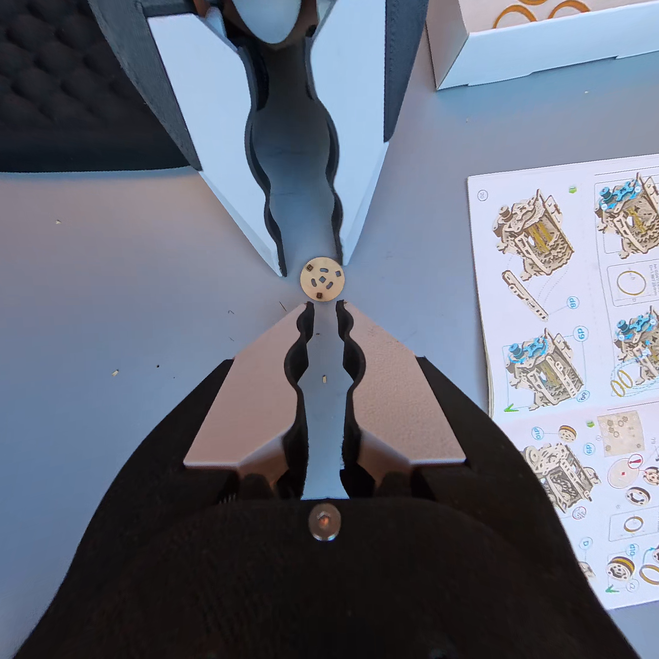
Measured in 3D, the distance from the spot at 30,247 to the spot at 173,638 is 20.5 centimeters.
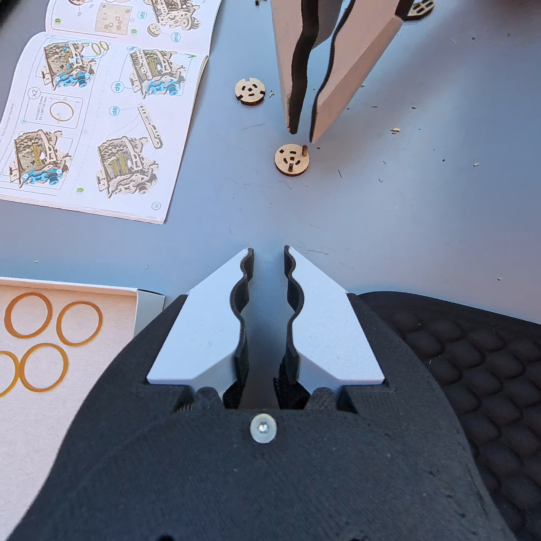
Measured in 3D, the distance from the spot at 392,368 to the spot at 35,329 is 19.9 centimeters.
